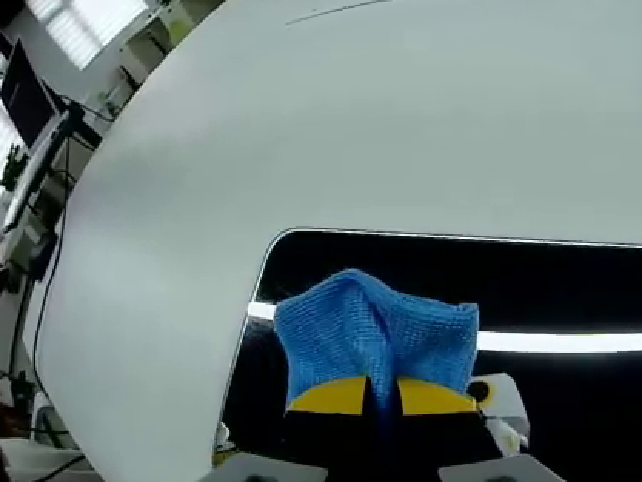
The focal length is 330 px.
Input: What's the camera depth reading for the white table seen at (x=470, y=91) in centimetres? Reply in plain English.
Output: The range from the camera to the white table seen at (x=470, y=91) is 19.3 centimeters.
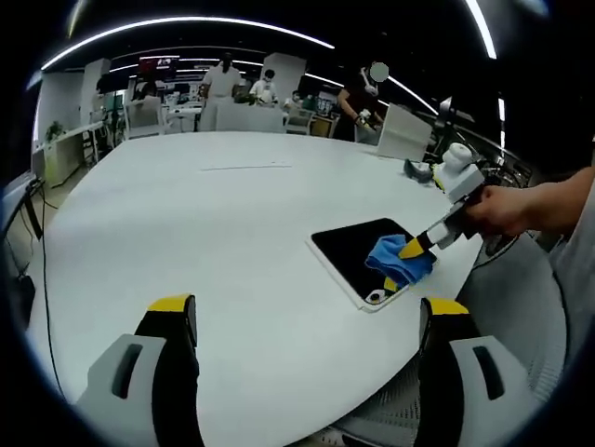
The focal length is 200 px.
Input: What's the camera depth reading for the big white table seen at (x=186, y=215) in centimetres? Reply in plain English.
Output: The range from the camera to the big white table seen at (x=186, y=215) is 32.4 centimeters.
